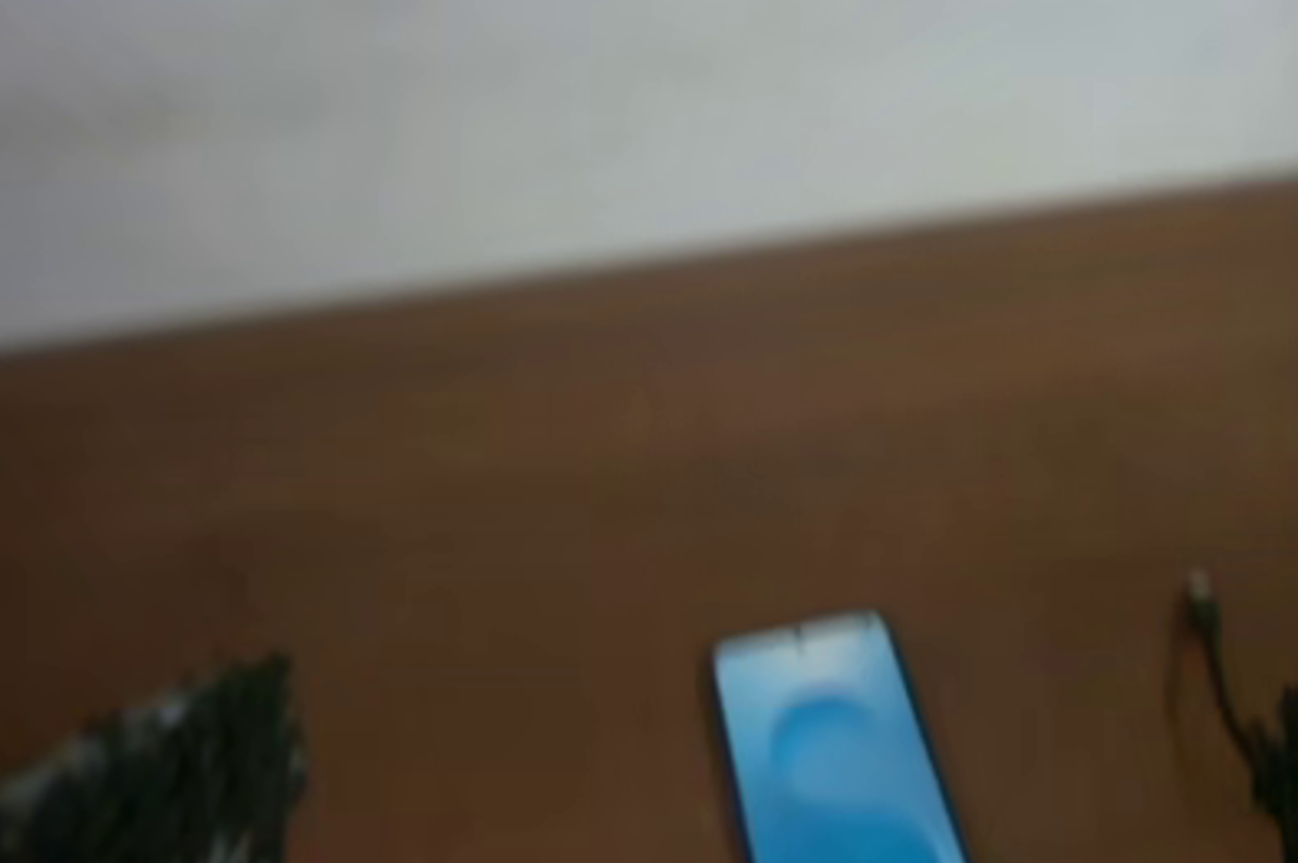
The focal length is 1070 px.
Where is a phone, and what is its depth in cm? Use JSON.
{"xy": [848, 825], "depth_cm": 38.6}
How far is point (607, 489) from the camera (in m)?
0.51
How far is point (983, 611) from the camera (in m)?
0.46
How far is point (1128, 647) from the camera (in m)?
0.45
